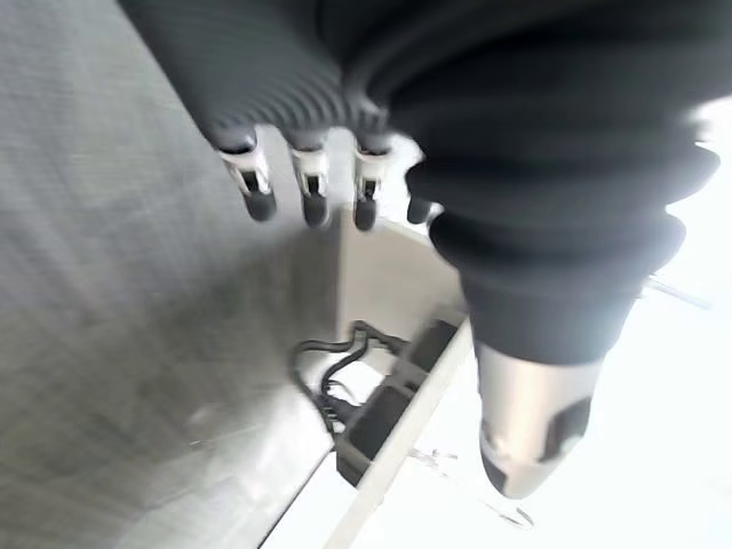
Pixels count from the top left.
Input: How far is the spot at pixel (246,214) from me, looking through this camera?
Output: The spot at pixel (246,214) lies at roughly 93 centimeters from the camera.
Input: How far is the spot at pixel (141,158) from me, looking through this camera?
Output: The spot at pixel (141,158) lies at roughly 66 centimeters from the camera.
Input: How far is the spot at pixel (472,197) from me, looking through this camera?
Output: The spot at pixel (472,197) lies at roughly 6 centimeters from the camera.
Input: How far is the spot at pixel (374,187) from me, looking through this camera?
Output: The spot at pixel (374,187) lies at roughly 16 centimeters from the camera.
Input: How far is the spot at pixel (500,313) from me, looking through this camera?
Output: The spot at pixel (500,313) lies at roughly 11 centimeters from the camera.
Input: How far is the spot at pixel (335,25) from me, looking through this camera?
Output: The spot at pixel (335,25) lies at roughly 6 centimeters from the camera.
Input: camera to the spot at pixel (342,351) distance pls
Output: The camera depth at the spot at pixel (342,351) is 121 centimeters.
